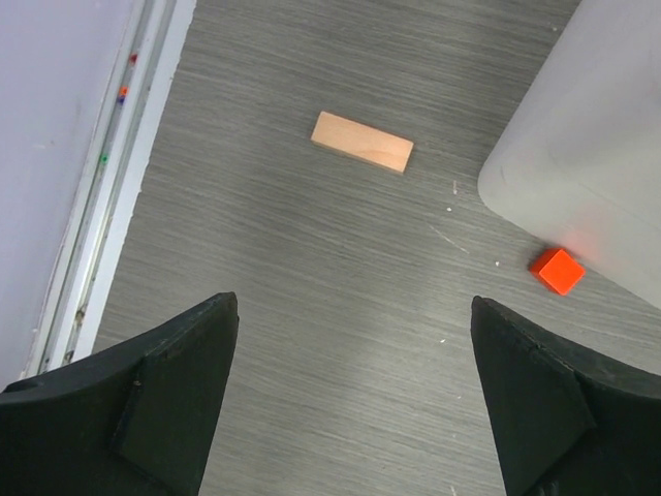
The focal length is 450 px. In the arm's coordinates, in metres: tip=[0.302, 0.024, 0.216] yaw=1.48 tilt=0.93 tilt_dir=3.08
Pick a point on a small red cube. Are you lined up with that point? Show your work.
Small red cube: pixel (556, 272)
Where the gripper would land, going straight down: (368, 288)
Error right in the image ≈ 0.135 m
Error up in the image ≈ 0.011 m
Image right, in the arm's axes = (cos(yaw), sin(yaw)) = (cos(1.48), sin(1.48)) = (0.091, 0.996)
Image up, in the arm's axes = (-sin(yaw), cos(yaw)) = (-0.996, 0.091)
Move = error right × image right + error up × image up = 0.135 × (0.091, 0.996) + 0.011 × (-0.996, 0.091) = (0.001, 0.135) m
New position = tip + move = (0.302, 0.024) + (0.001, 0.135) = (0.303, 0.159) m
Distance to move = √(0.001² + 0.135²) = 0.135 m
Lined up (within 0.02 m)? 0.135 ≥ 0.02, so no
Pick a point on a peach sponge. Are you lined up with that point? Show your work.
Peach sponge: pixel (360, 142)
Where the gripper would land, going straight down: (368, 288)
Error right in the image ≈ -0.005 m
Error up in the image ≈ 0.110 m
Image right, in the arm's axes = (cos(yaw), sin(yaw)) = (cos(1.48), sin(1.48)) = (0.091, 0.996)
Image up, in the arm's axes = (-sin(yaw), cos(yaw)) = (-0.996, 0.091)
Move = error right × image right + error up × image up = -0.005 × (0.091, 0.996) + 0.110 × (-0.996, 0.091) = (-0.110, 0.005) m
New position = tip + move = (0.302, 0.024) + (-0.110, 0.005) = (0.192, 0.029) m
Distance to move = √((-0.110)² + 0.005²) = 0.110 m
Lined up (within 0.02 m)? 0.110 ≥ 0.02, so no
